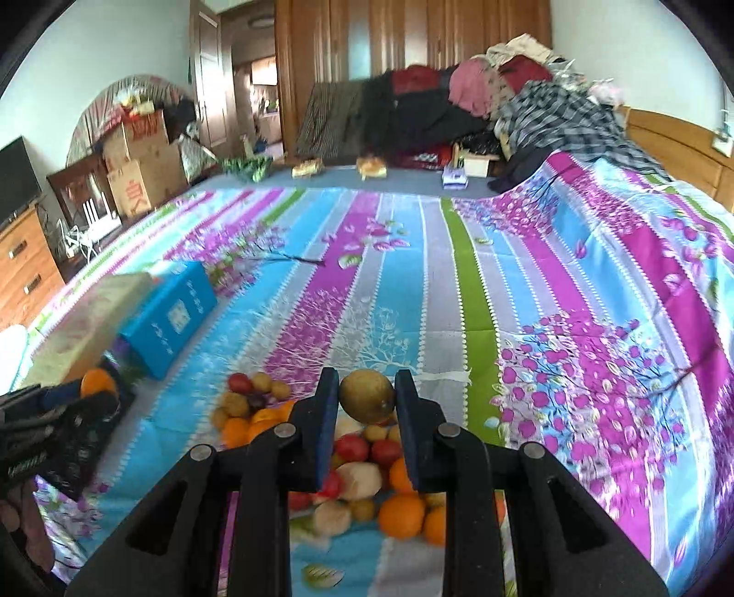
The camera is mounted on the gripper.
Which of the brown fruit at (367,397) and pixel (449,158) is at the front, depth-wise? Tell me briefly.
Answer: Going with the brown fruit at (367,397).
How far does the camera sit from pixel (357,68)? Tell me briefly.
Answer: Roughly 1.375 m.
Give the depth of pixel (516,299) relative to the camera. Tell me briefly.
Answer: Maybe 0.418 m.
